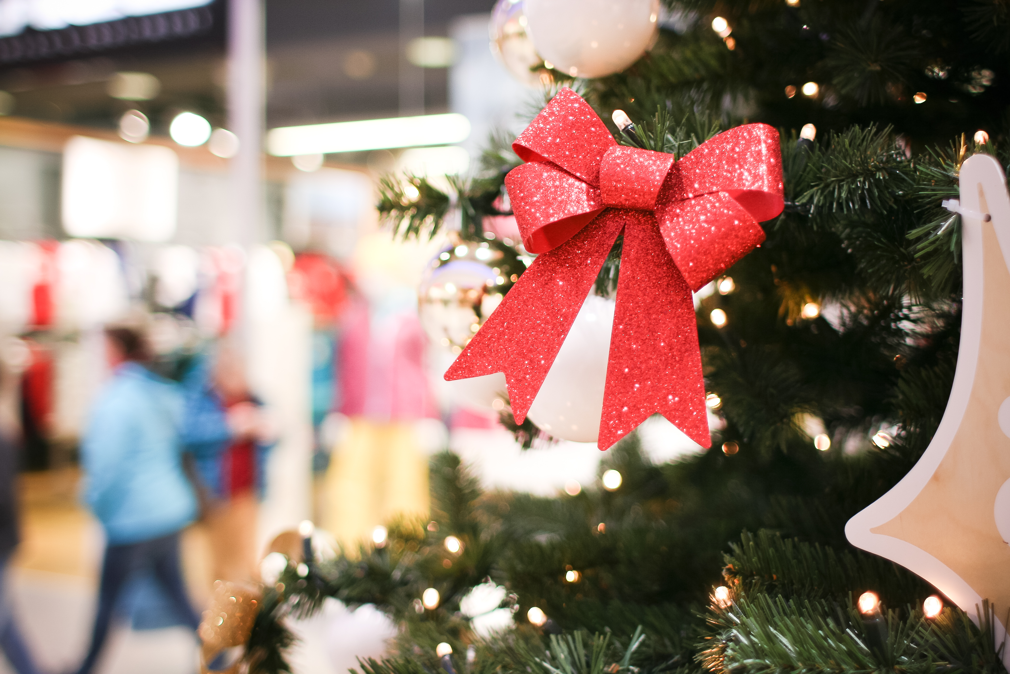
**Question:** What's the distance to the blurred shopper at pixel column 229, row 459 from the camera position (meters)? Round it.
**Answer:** Approximately 4.0 m.

